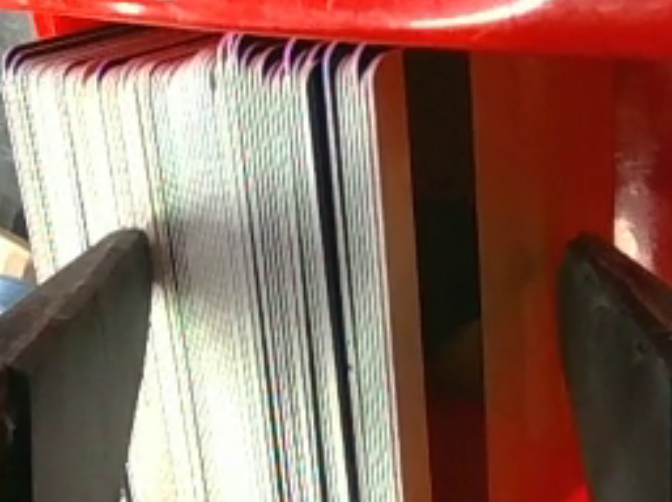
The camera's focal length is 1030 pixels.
The depth of pixel <294, 9> is ninety-six millimetres.
A straight line from pixel <152, 296> to pixel <294, 9> would be sixty-nine millimetres long.
Pixel <111, 215> is at a depth of one hundred fifty-two millimetres.
